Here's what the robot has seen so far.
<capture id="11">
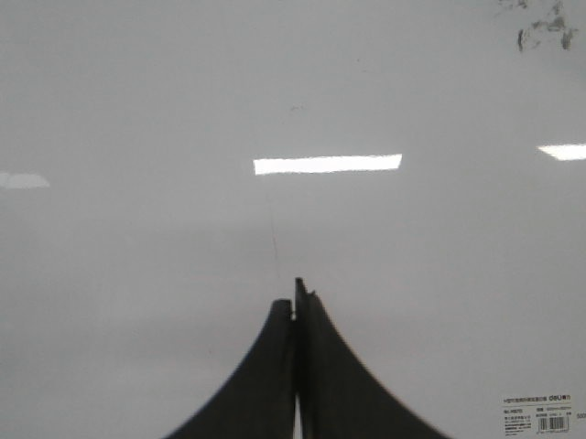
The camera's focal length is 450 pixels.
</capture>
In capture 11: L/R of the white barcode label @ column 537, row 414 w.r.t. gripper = right
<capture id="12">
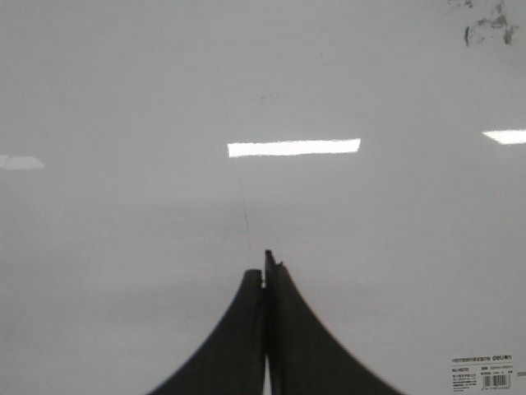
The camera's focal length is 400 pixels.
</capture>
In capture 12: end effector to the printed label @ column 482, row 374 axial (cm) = 13.2
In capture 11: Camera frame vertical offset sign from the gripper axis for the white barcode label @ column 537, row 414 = down
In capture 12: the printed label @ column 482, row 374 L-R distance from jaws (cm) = 15.7 right
